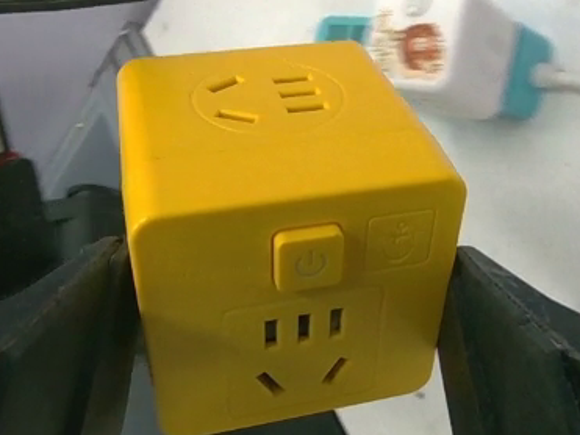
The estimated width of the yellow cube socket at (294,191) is 57 mm.
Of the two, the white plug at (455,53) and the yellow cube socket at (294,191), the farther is the white plug.
